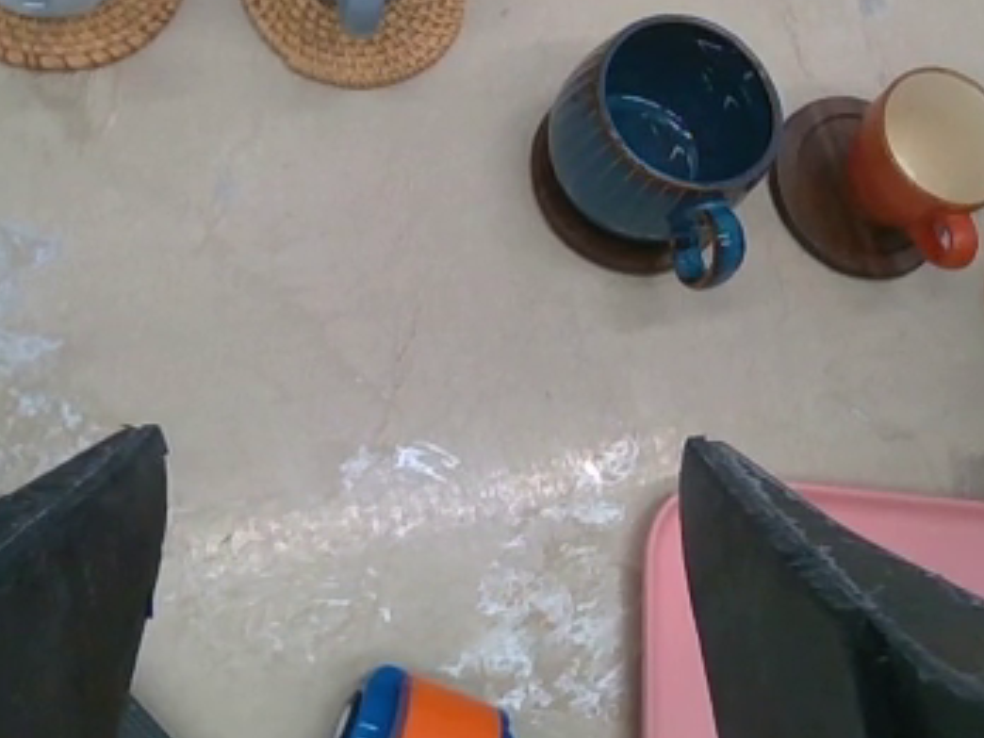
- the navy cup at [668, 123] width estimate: 8.1 cm
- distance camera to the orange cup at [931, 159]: 45.1 cm
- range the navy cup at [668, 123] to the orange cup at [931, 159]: 10.9 cm
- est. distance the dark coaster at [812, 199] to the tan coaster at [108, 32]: 31.1 cm
